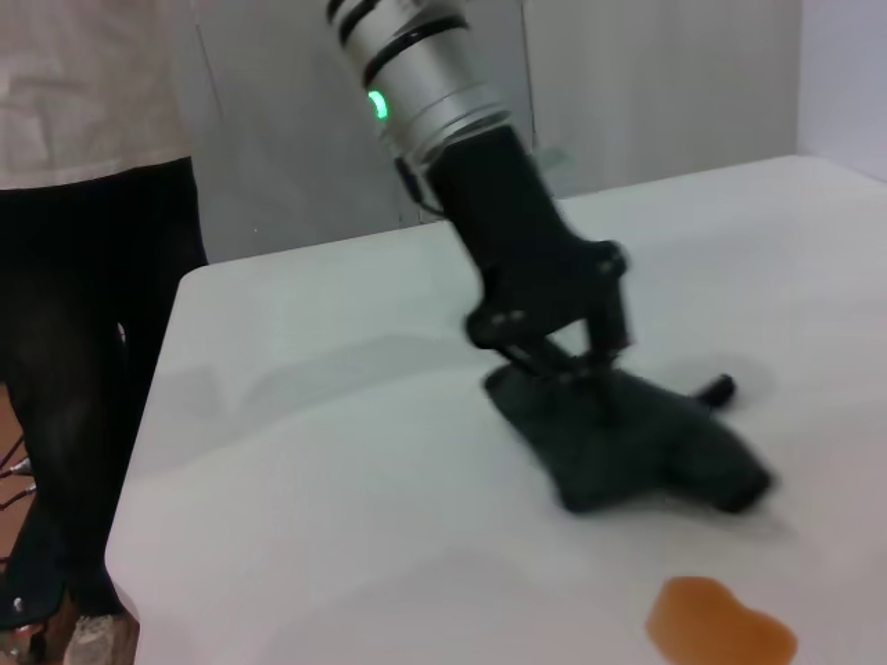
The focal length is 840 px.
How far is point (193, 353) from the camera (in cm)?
57.7
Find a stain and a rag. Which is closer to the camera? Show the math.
Stain: pixel (721, 621), depth ≈ 32.0 cm
Rag: pixel (638, 449), depth ≈ 37.1 cm
Comparison: 32.0 < 37.1
Closer to the camera: stain
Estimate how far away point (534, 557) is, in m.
0.361
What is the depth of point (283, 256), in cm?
71.9
